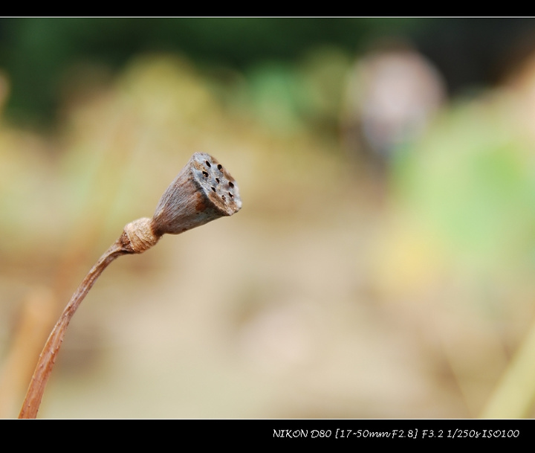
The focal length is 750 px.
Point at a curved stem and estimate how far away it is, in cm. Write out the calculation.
Pixel: (60, 333)
Endpoints: (18, 416), (120, 238)
Size in the image = √((120 - 18)² + (416 - 238)²) = 205 px
Actual size ≈ 13.5 cm
Depth = focal length · actual size / size in the image = 750 · 13.5 / 205 = 49.4 cm
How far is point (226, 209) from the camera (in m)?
0.543
